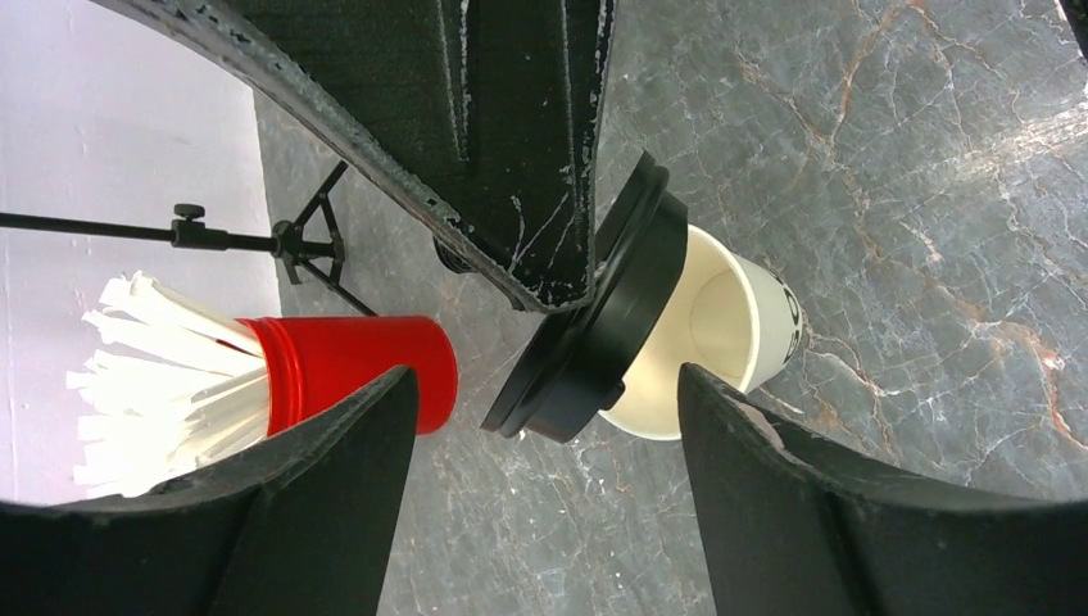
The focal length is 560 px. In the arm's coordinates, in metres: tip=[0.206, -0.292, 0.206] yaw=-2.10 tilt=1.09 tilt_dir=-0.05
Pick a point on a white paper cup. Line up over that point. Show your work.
White paper cup: at (726, 327)
Going straight down, the gripper lands at: (545, 378)
Error right in the image ≈ -0.034 m (as if seen from straight overhead; perspective puts the point's pixel right of the landing spot)
Error up in the image ≈ 0.011 m
Image right, in the arm's axes = (cos(yaw), sin(yaw)) = (cos(-2.10), sin(-2.10)) = (-0.505, -0.863)
Image up, in the arm's axes = (-sin(yaw), cos(yaw)) = (0.863, -0.505)
Move = error right * image right + error up * image up = -0.034 * (-0.505, -0.863) + 0.011 * (0.863, -0.505) = (0.027, 0.024) m
Target = tip + move = (0.206, -0.292) + (0.027, 0.024) = (0.233, -0.268) m
Length of the move = sqrt(0.027^2 + 0.024^2) = 0.036 m
Already lined up (within 0.02 m)? 0.036 >= 0.02, so no
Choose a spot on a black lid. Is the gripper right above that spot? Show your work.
Black lid: at (565, 384)
Going straight down, the gripper lands at: (545, 378)
Error right in the image ≈ 0.019 m
Error up in the image ≈ 0.001 m
Image right, in the arm's axes = (cos(yaw), sin(yaw)) = (cos(-2.10), sin(-2.10)) = (-0.505, -0.863)
Image up, in the arm's axes = (-sin(yaw), cos(yaw)) = (0.863, -0.505)
Move = error right * image right + error up * image up = 0.019 * (-0.505, -0.863) + 0.001 * (0.863, -0.505) = (-0.009, -0.017) m
Target = tip + move = (0.206, -0.292) + (-0.009, -0.017) = (0.197, -0.309) m
Length of the move = sqrt((-0.009)^2 + (-0.017)^2) = 0.019 m
Lined up (within 0.02 m)? 0.019 < 0.02, so yes
